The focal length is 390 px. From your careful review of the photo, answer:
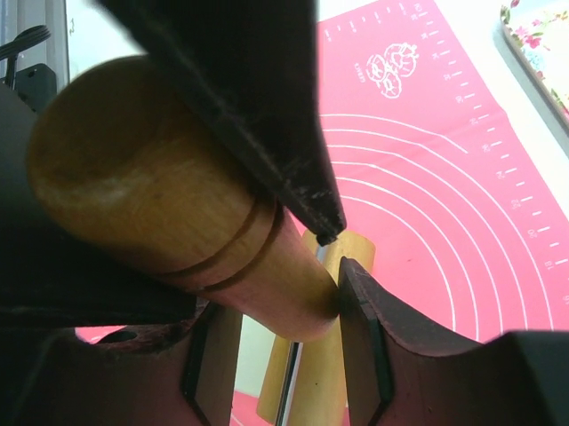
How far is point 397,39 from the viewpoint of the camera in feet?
0.893

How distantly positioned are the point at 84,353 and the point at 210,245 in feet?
0.076

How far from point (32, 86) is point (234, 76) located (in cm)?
36.7

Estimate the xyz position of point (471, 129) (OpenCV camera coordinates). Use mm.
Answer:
(118, -53, 237)

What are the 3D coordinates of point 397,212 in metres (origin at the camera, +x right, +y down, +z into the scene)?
(0.069, 0.000, 0.230)

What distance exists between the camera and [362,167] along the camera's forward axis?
0.806 feet

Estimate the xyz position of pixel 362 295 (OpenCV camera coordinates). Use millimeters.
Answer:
(19, 21, 95)

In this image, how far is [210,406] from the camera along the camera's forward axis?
7.2 centimetres

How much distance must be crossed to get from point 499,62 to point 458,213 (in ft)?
0.367

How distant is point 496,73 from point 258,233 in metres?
0.253

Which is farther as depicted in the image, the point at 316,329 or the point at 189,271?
the point at 316,329

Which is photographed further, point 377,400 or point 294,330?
point 294,330

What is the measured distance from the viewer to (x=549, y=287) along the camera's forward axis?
19.8 cm

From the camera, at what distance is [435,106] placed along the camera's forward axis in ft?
0.813

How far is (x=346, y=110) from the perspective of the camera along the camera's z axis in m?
0.262

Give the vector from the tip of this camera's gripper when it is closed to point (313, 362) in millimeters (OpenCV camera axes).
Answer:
(8, 46, 13)

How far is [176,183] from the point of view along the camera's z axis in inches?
1.93

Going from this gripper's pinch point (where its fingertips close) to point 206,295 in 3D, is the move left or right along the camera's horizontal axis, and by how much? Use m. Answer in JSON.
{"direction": "left", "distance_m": 0.018}

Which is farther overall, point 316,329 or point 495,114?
point 495,114

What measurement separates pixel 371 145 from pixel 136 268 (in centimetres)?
20.9

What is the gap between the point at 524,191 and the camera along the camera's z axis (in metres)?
0.217

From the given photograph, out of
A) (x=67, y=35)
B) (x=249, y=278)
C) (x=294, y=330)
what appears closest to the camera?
(x=249, y=278)

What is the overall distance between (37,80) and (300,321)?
335mm

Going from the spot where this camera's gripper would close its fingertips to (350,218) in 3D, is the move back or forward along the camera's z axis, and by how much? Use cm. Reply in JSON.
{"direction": "forward", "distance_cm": 8.7}

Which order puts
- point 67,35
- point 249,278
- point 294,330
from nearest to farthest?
point 249,278 → point 294,330 → point 67,35

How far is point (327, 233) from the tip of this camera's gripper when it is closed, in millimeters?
77

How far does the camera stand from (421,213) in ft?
0.744
